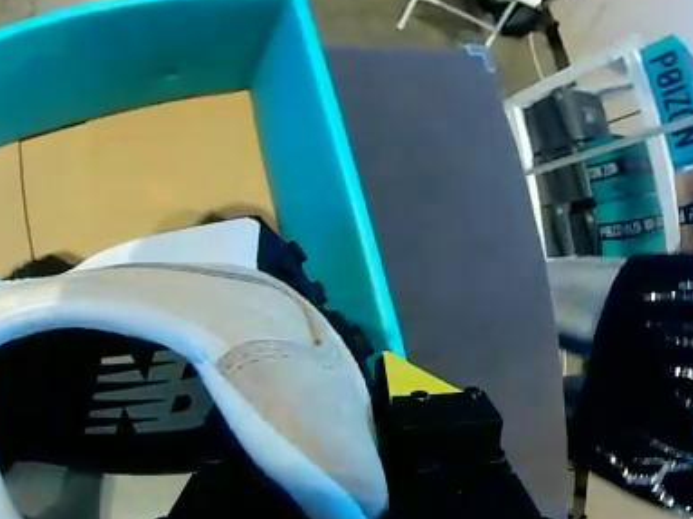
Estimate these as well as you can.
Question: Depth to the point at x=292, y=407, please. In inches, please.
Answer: 2.9 inches

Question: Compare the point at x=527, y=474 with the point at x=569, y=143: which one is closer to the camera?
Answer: The point at x=527, y=474

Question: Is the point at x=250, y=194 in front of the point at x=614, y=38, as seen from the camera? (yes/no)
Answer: Yes

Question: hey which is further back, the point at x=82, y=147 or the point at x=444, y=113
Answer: The point at x=444, y=113

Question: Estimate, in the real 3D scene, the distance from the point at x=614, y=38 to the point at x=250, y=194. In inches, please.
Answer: 80.9 inches

